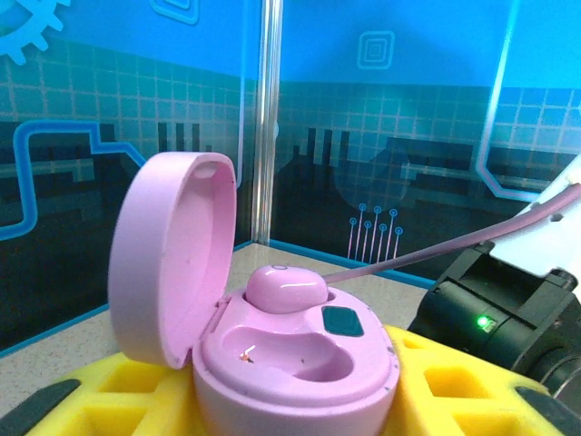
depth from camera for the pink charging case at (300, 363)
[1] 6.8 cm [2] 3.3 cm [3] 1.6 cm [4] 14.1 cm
1
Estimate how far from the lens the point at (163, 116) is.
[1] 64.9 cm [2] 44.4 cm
1
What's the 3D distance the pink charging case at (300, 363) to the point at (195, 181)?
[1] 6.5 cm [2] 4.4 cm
2
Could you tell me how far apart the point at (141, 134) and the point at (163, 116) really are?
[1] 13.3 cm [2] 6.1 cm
2
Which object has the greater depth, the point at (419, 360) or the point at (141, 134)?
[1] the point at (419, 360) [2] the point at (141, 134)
2
